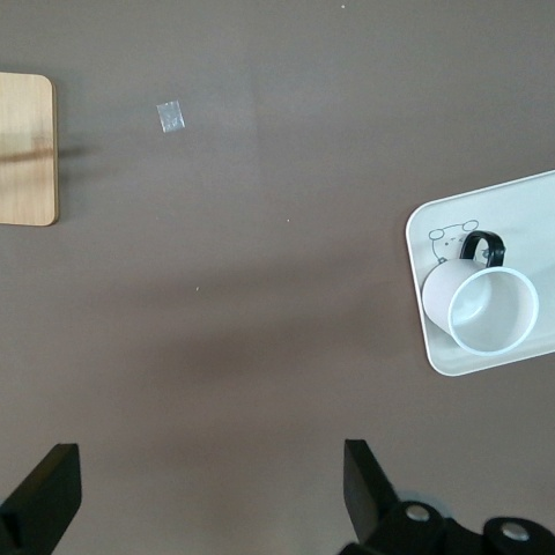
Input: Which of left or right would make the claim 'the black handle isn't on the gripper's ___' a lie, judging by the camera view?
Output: right
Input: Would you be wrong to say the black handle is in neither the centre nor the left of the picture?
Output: no
